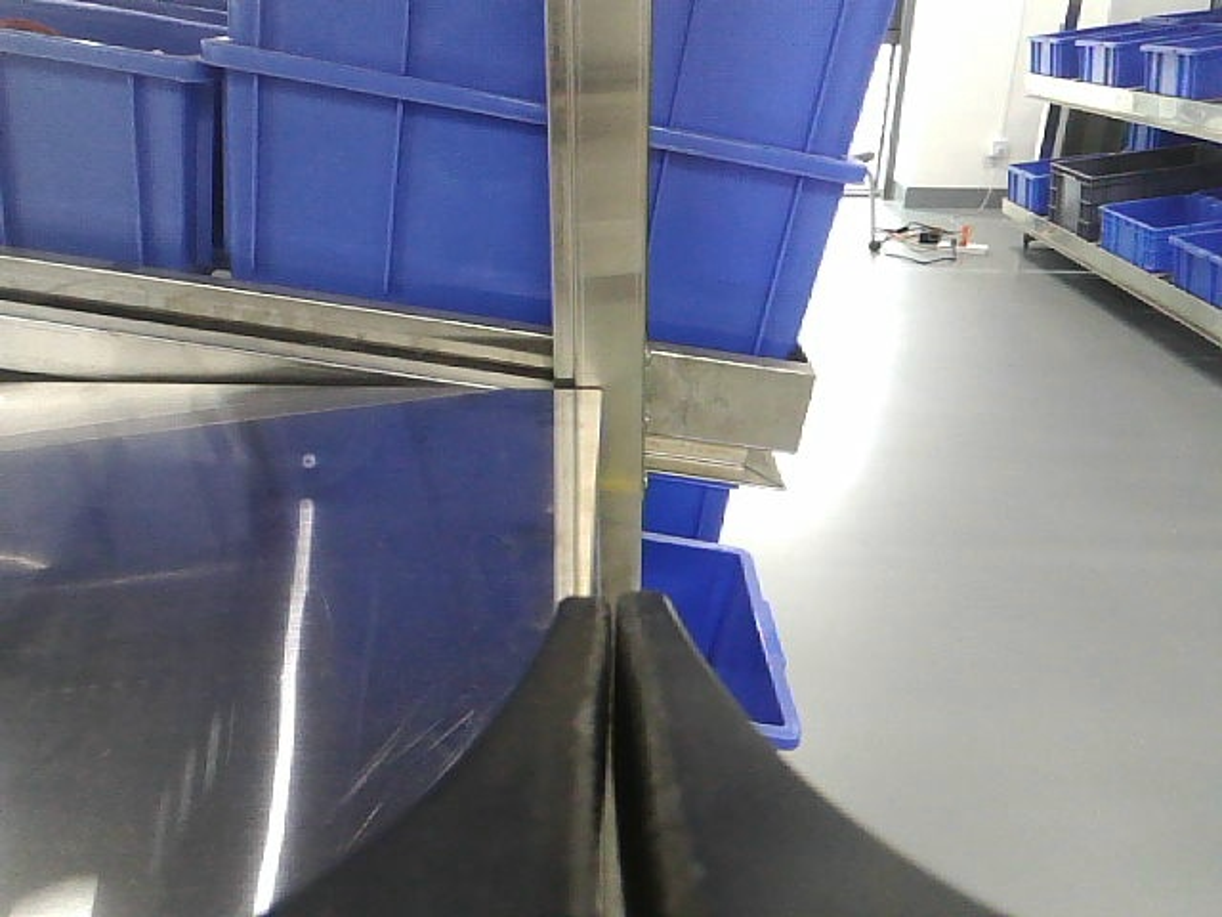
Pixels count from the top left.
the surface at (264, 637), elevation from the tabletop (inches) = 0
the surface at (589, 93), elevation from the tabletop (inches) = 8
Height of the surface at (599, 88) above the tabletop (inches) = 8
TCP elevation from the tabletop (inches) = 6
